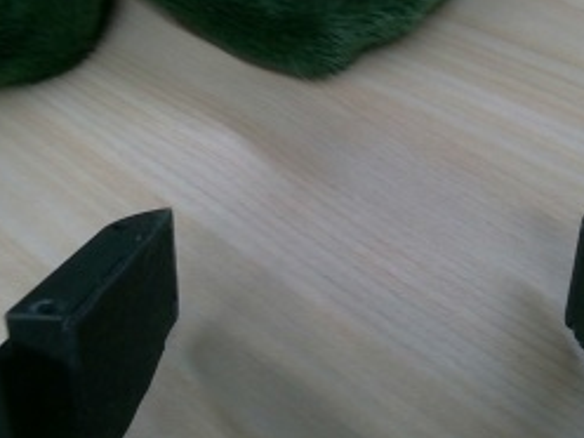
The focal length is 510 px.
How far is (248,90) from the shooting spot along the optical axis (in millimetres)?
139

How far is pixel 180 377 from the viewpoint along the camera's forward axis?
0.109m

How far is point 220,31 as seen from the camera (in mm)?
139

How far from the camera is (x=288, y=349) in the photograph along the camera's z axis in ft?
0.359

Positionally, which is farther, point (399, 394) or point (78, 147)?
point (78, 147)

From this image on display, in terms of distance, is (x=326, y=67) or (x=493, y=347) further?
(x=326, y=67)

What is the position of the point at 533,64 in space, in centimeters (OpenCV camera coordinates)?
(6.7, -4.3, 13.6)

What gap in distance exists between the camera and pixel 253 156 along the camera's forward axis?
130 millimetres

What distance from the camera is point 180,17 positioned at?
5.97 inches

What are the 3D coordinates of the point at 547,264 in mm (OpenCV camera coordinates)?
(58, 10, 112)

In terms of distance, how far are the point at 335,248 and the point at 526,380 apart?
0.048 meters

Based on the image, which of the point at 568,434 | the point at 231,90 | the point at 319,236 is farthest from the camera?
the point at 231,90

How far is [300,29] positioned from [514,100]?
60 mm

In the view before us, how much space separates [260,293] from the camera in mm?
115

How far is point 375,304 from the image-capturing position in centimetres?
11.2

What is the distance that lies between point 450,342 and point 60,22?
5.03 inches

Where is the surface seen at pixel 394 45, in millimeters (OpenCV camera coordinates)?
(29, -49, 142)

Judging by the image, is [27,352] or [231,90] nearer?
[27,352]

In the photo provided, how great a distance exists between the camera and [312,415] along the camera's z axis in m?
0.103

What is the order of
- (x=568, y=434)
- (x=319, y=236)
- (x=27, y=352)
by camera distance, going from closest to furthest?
(x=27, y=352)
(x=568, y=434)
(x=319, y=236)

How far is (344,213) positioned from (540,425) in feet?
0.196

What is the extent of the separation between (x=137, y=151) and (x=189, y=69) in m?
0.029

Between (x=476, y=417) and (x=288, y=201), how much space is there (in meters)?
0.062
